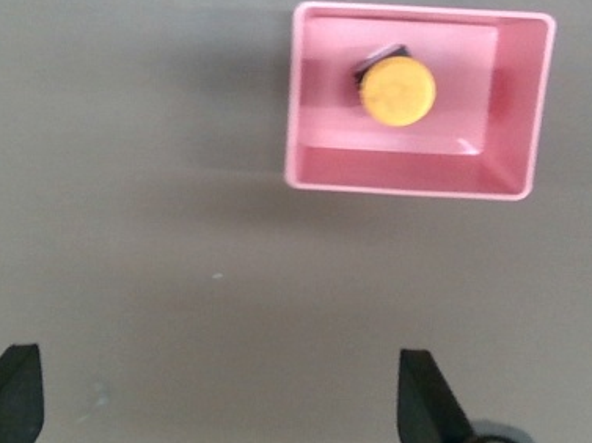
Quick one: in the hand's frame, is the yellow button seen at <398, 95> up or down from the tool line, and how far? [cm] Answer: up 6.6 cm
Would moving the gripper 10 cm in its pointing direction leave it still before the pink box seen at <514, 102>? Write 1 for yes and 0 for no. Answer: 1
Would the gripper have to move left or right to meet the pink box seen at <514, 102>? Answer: right
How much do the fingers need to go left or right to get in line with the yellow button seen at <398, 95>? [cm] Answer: right 8.6 cm
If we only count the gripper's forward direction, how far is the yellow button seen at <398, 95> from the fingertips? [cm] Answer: 18.3 cm
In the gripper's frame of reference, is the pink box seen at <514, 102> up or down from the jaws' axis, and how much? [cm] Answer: up 6.0 cm
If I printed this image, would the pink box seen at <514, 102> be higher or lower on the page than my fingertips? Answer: higher
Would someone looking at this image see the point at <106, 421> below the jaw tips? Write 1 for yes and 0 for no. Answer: 1
